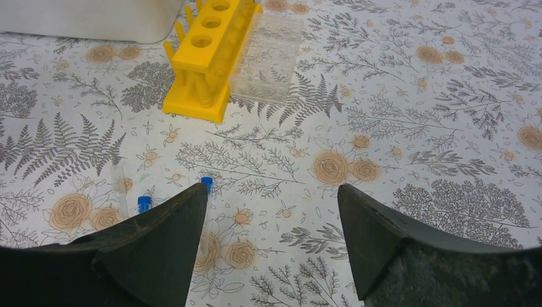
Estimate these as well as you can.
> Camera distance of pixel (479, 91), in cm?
40.0 cm
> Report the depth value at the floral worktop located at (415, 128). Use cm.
36.3 cm
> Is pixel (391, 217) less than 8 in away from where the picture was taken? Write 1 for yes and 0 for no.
1
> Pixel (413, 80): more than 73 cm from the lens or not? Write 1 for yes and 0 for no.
0
